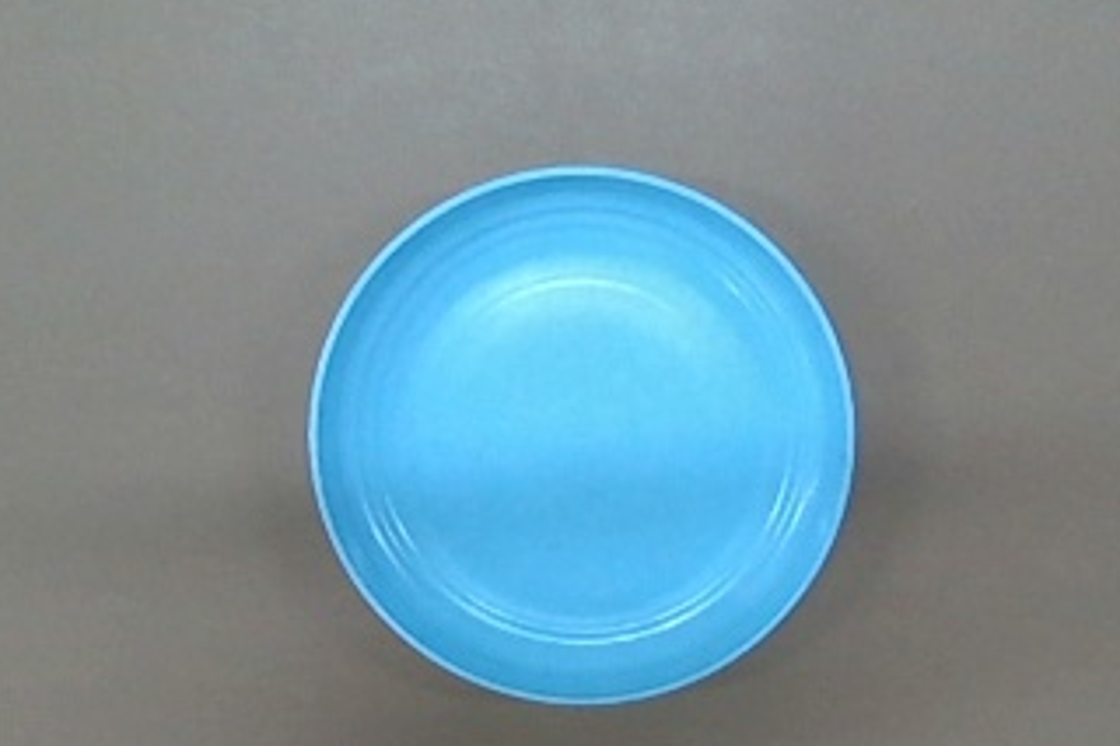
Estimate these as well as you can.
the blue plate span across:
19.6 cm.
